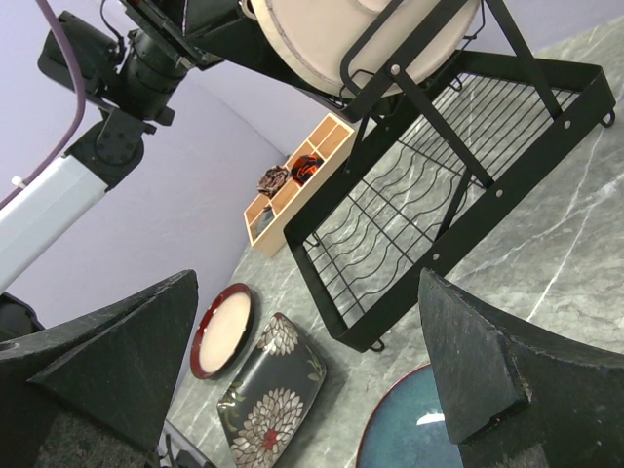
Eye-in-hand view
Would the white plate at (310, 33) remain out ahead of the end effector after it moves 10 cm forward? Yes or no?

yes

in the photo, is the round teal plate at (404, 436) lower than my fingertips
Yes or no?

yes

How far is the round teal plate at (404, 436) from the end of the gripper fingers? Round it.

about 31 cm

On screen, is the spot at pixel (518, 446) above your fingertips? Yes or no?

no

